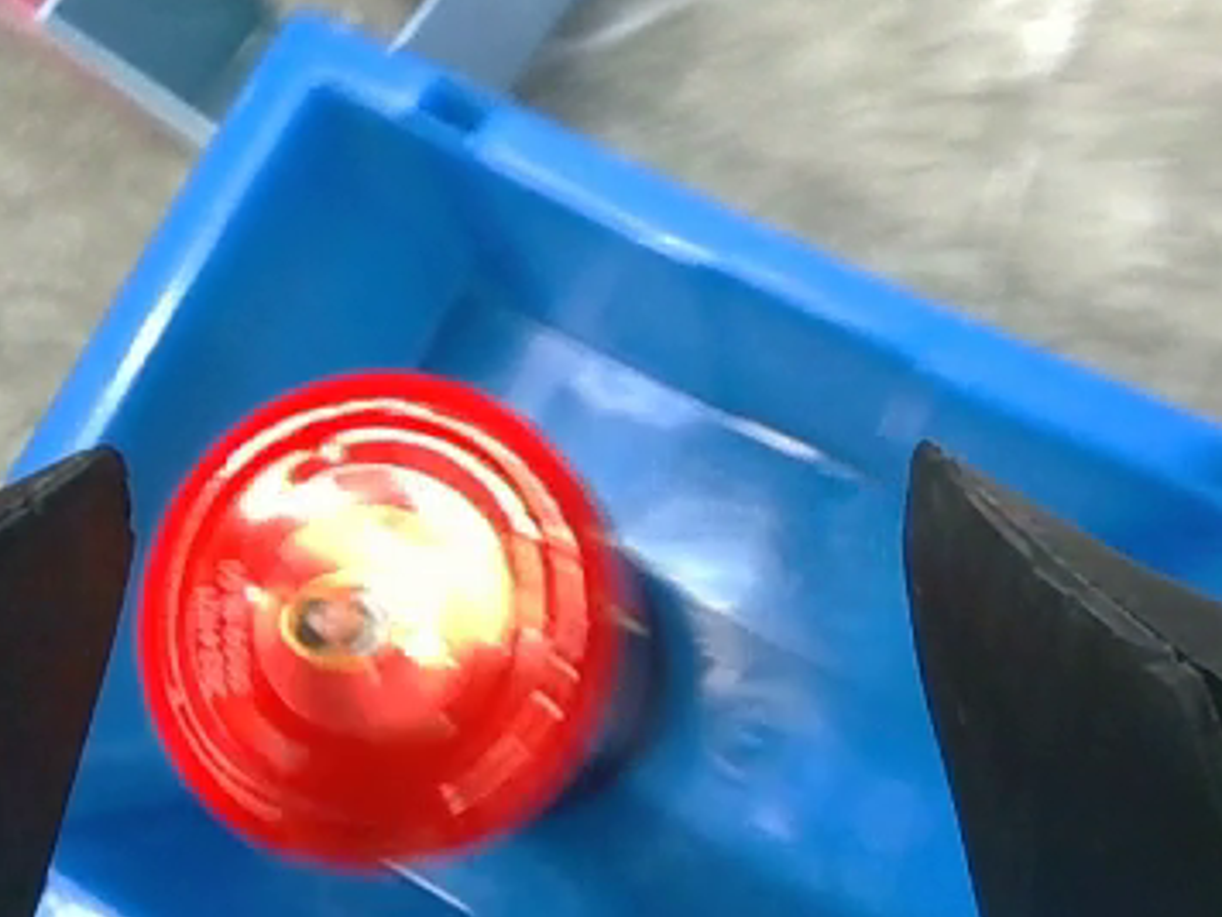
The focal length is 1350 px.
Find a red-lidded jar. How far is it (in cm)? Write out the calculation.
Position in the image: (396, 650)
Edge pixels: (162, 731), (598, 513)
Apparent size = √((598 - 162)² + (731 - 513)²) = 487 px
True size ≈ 6.5 cm
Distance = focal length · true size / apparent size = 1350 · 6.5 / 487 = 18.0 cm
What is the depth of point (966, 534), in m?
0.13
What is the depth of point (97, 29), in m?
0.31
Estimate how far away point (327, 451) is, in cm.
18.6
